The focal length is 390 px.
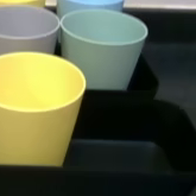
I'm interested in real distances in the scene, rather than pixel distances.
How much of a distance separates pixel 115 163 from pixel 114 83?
0.228 feet

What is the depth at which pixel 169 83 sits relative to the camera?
17.76 inches

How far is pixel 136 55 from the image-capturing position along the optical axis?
33.9 centimetres

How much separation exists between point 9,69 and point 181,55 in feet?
0.96

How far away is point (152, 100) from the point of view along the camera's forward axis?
1.098ft

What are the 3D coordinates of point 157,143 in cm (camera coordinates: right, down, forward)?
(4.9, 3.9, 34.9)

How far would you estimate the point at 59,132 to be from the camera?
9.83 inches

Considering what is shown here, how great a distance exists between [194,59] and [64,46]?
22.4 cm

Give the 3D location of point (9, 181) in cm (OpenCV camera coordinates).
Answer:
(-6.0, 5.6, 25.6)

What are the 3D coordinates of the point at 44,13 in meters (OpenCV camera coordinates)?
(-0.050, -0.079, 0.356)

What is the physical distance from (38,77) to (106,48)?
0.216ft

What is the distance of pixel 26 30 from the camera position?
0.37 metres

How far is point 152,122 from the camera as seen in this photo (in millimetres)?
341

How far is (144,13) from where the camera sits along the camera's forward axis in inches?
19.83

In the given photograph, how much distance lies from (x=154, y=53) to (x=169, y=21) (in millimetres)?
46

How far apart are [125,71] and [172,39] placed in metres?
0.21

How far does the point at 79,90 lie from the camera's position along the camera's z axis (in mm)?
263

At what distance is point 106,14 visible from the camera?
1.213ft
